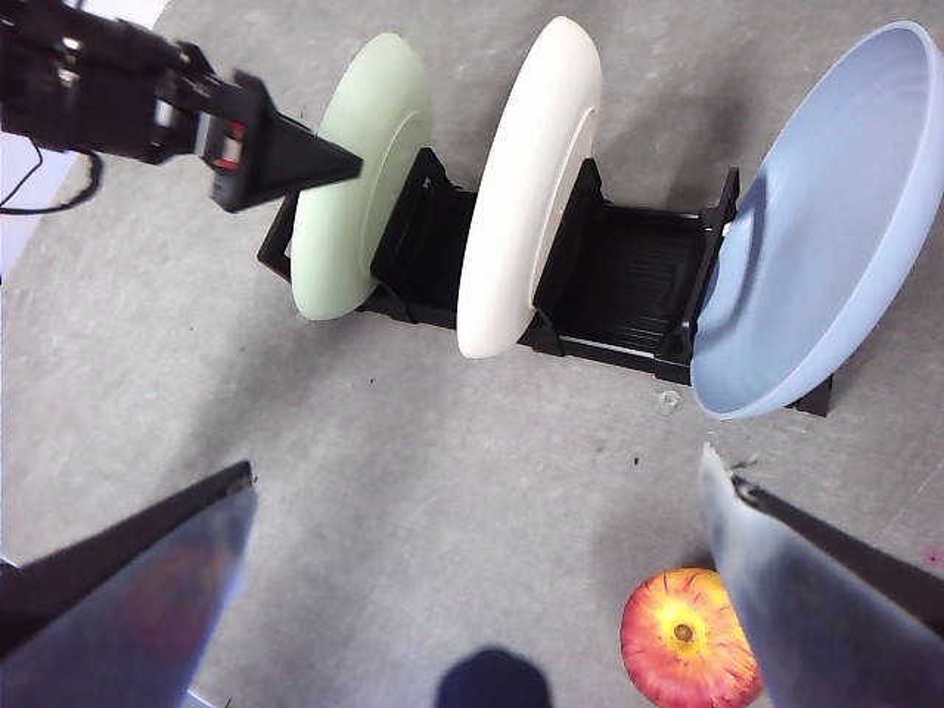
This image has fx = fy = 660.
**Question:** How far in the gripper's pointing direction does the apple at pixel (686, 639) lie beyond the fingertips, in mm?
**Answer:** approx. 132 millimeters

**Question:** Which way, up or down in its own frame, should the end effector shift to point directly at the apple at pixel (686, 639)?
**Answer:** down

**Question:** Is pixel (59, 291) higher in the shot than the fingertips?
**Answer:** yes

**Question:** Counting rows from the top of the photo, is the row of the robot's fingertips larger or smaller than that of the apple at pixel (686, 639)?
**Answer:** smaller

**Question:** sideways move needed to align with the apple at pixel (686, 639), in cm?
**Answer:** 9.7 centimeters to the right

